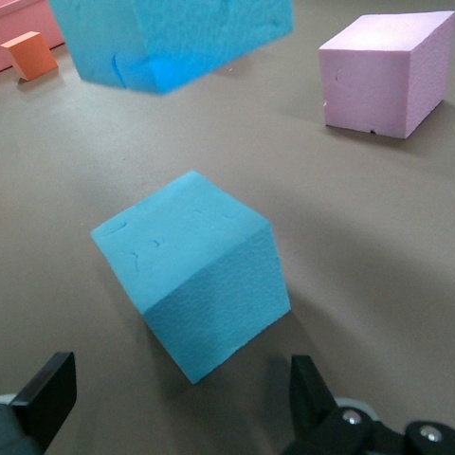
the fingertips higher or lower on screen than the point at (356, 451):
higher
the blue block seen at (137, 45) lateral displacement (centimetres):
left: 1.2
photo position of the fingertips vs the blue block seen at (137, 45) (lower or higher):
lower
